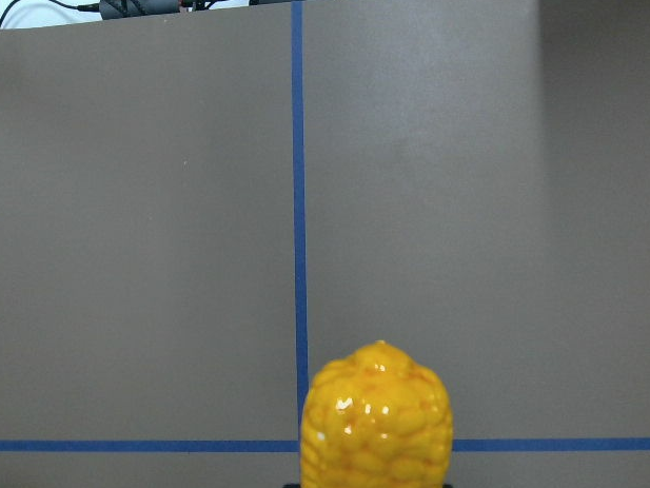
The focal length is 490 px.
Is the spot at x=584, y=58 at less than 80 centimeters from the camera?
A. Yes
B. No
A
